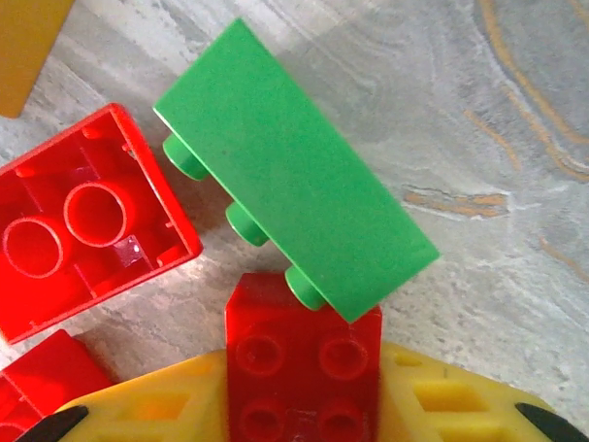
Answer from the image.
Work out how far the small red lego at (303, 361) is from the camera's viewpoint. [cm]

7.6 cm.

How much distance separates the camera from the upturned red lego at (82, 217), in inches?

2.9 in.

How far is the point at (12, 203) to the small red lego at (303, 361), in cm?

7.2 cm.

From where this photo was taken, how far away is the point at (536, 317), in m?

0.093 m.

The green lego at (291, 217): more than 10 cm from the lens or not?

No.

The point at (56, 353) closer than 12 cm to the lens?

Yes.

